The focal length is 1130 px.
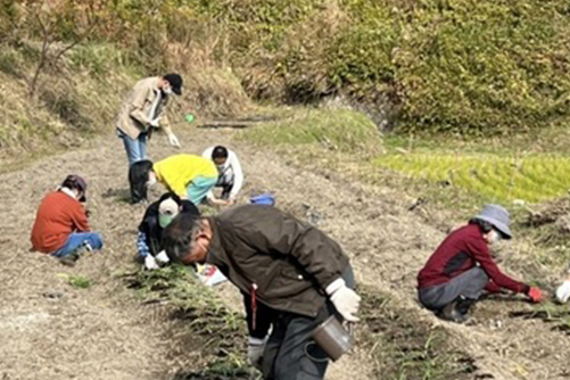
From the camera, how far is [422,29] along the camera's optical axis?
22.5 meters

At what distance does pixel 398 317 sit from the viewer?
8.72 metres

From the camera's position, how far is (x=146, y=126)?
42.6 ft

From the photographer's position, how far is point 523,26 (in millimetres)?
22398

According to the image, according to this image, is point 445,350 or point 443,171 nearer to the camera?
point 445,350

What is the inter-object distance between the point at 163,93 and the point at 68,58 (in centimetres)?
736

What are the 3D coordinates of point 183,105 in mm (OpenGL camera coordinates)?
(-1826, 1529, -20331)

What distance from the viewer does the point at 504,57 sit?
2171 cm

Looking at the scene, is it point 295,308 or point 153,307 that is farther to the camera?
point 153,307

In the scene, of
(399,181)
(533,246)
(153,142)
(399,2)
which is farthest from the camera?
(399,2)

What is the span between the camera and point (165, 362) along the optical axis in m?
7.98

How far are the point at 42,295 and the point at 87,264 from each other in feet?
3.43

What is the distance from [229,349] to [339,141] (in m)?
10.8

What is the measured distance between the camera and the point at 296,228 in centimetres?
570

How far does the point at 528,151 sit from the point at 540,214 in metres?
7.27

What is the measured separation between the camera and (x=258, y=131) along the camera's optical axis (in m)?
18.1

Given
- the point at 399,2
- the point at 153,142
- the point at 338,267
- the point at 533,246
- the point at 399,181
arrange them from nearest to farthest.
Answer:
the point at 338,267 → the point at 533,246 → the point at 399,181 → the point at 153,142 → the point at 399,2

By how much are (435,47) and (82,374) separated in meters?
15.5

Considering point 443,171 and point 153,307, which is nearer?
point 153,307

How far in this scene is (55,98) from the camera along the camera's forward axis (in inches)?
734

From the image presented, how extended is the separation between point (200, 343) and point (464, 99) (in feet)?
45.2

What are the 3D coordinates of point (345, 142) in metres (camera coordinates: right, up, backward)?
(0.99, 0.77, -18.49)

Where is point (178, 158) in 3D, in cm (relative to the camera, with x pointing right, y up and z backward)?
(-95, 28, -999)
